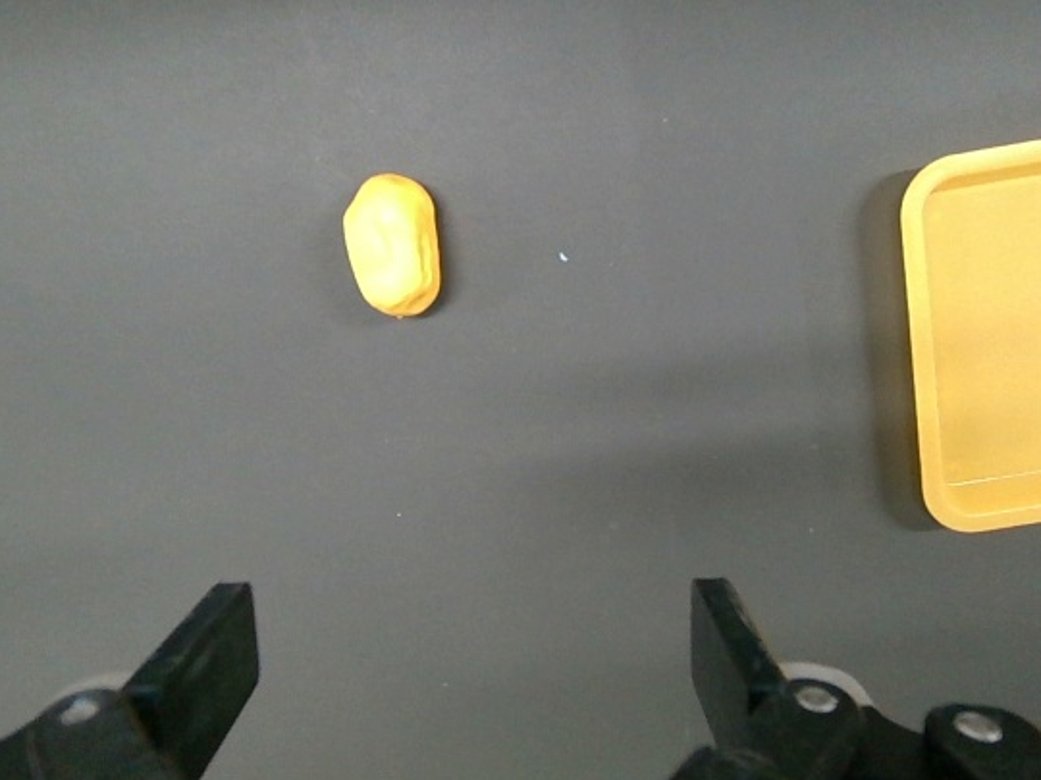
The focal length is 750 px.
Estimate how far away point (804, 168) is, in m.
0.51
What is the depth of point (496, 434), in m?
0.54
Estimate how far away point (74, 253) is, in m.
0.52
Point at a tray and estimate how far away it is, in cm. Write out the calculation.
Position in the image: (1014, 232)
Edge pixels: (1017, 145), (1017, 524)
Size in the image = 524 - 145 = 379 px
Real size ~ 26.2 cm
Distance = focal length * real size / size in the image = 750 * 26.2 / 379 = 51.8 cm
